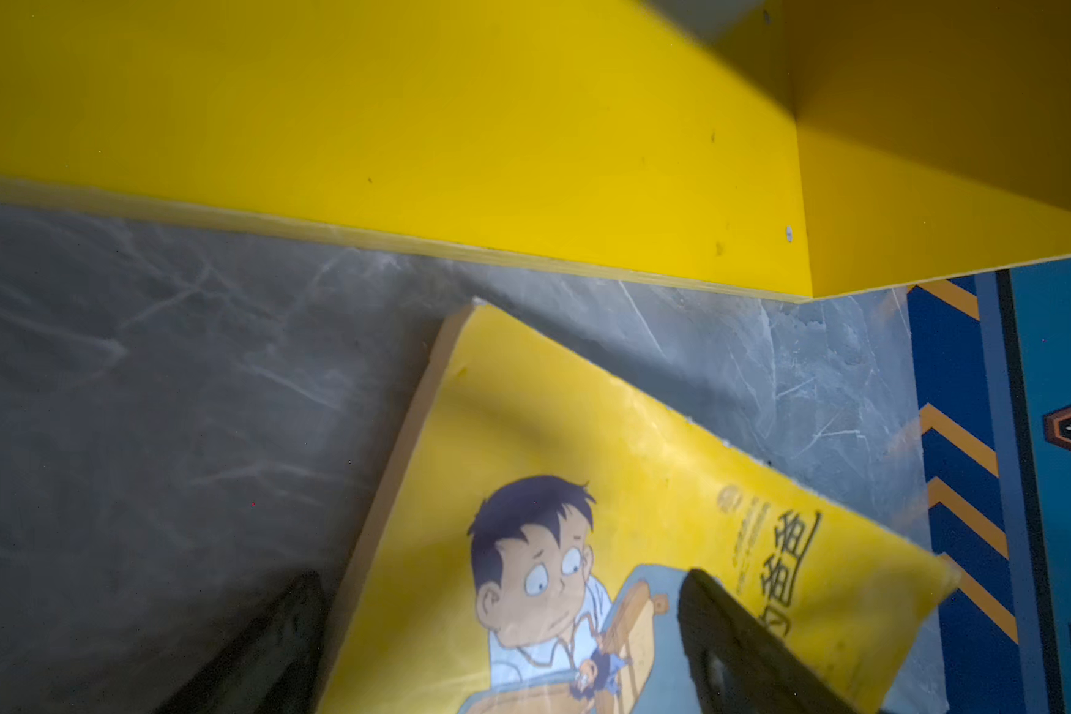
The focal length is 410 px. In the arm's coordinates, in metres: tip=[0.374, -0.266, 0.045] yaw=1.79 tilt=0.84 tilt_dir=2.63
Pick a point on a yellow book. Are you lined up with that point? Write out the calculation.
Yellow book: at (554, 501)
Going straight down, the gripper lands at: (475, 583)
Gap right in the image ≈ 0.022 m
Gap up in the image ≈ 0.017 m
Image right, in the arm's axes = (cos(yaw), sin(yaw)) = (cos(1.79), sin(1.79)) = (-0.217, 0.976)
Image up, in the arm's axes = (-sin(yaw), cos(yaw)) = (-0.976, -0.217)
Move = gap right · image right + gap up · image up = 0.022 · (-0.217, 0.976) + 0.017 · (-0.976, -0.217) = (-0.021, 0.018) m
New position = tip + move = (0.374, -0.266) + (-0.021, 0.018) = (0.353, -0.248) m
Length of the move = √((-0.021)² + 0.018²) = 0.028 m
Lined up (within 0.02 m)? 0.028 ≥ 0.02, so no
